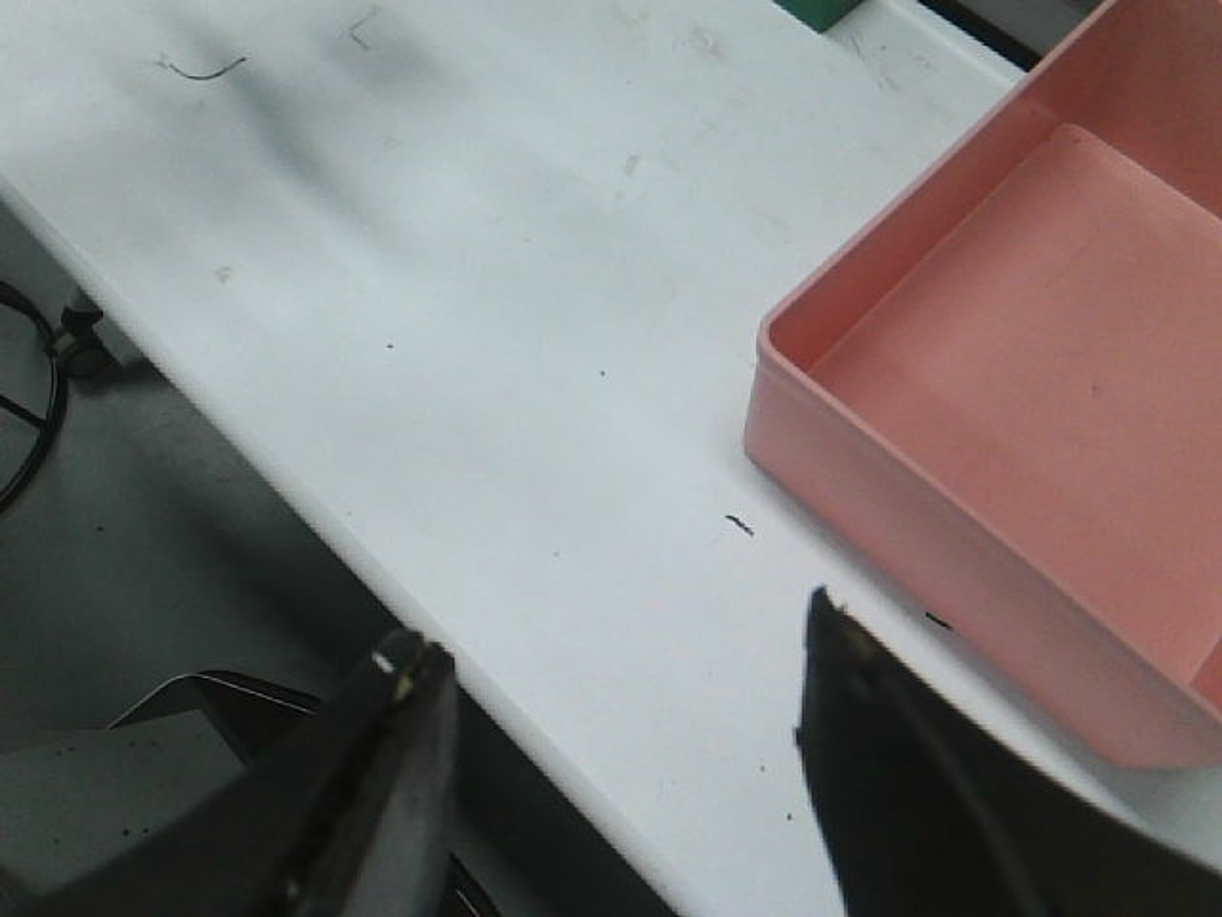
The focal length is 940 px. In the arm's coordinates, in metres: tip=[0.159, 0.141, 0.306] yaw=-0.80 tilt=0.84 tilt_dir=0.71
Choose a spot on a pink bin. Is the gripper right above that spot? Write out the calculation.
Pink bin: at (986, 396)
Where the gripper would land: (580, 854)
Error right in the image ≈ 0.201 m
Error up in the image ≈ 0.207 m
Image right, in the arm's axes = (cos(yaw), sin(yaw)) = (cos(-0.80), sin(-0.80)) = (0.697, -0.717)
Image up, in the arm's axes = (-sin(yaw), cos(yaw)) = (0.717, 0.697)
Move = error right · image right + error up · image up = 0.201 · (0.697, -0.717) + 0.207 · (0.717, 0.697) = (0.289, 0.000) m
Target = tip + move = (0.159, 0.141) + (0.289, 0.000) = (0.448, 0.141) m
Length of the move = √(0.289² + 0.000²) = 0.289 m
Lined up (within 0.02 m)? 0.289 ≥ 0.02, so no
